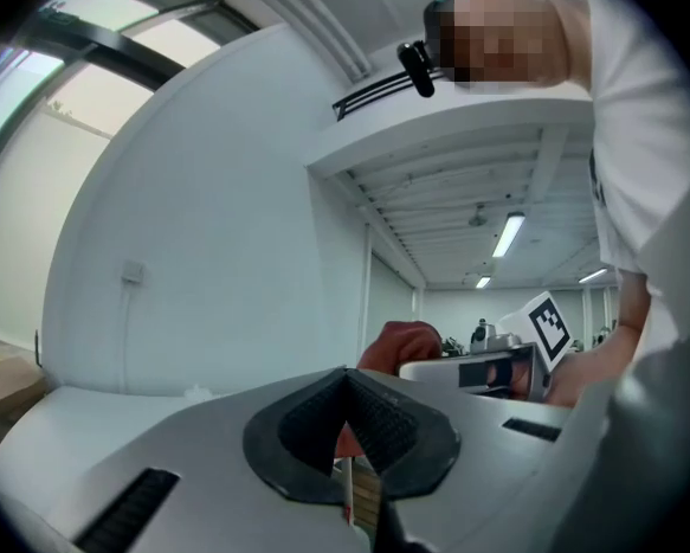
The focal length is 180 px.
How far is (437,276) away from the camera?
4.572 metres

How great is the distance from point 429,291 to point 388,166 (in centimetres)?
445.4

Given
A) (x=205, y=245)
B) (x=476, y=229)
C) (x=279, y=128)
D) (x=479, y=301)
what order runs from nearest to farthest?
(x=205, y=245) < (x=279, y=128) < (x=476, y=229) < (x=479, y=301)

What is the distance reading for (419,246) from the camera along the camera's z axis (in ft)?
10.365

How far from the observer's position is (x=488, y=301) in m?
4.294

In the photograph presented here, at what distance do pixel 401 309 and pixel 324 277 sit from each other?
10.053ft

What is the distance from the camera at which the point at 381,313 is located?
2.963 metres

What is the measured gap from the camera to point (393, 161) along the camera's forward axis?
1.522 meters

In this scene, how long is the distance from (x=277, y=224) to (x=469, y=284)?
5.282 metres

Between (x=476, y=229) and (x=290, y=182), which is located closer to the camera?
(x=290, y=182)

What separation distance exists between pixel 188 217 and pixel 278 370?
1001 millimetres

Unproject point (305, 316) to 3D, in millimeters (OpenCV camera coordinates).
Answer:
(-287, 296, 1274)

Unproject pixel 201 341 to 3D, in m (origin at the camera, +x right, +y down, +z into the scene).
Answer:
(-0.668, 0.300, 0.666)

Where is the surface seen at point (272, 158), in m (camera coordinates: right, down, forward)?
(-0.490, -0.820, 1.056)

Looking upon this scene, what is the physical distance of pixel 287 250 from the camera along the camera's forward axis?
3.785 ft

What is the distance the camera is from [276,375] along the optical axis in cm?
99.9

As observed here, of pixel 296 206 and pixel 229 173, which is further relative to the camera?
pixel 296 206

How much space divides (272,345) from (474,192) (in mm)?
2428

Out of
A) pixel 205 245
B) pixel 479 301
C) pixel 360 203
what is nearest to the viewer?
pixel 205 245

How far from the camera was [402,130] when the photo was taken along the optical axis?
971 millimetres

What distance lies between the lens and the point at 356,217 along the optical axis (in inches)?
80.12

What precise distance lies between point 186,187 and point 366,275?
1839mm
